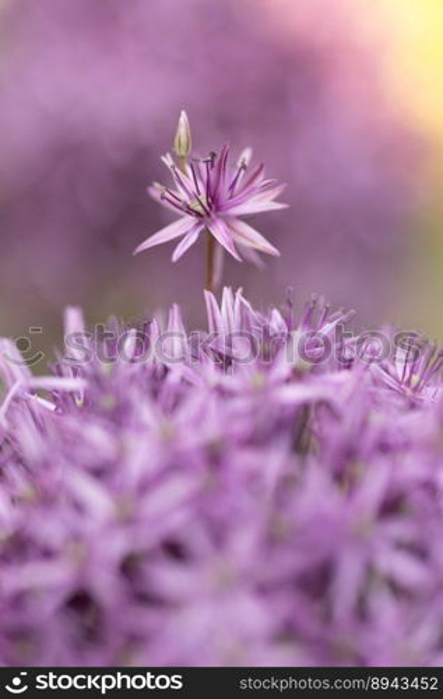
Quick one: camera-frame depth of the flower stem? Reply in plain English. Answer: About 30.8 centimeters from the camera.
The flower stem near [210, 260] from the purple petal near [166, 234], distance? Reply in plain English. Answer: It comes to 0.8 centimeters.
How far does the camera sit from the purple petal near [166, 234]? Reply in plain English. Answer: It's roughly 30.6 centimeters from the lens.
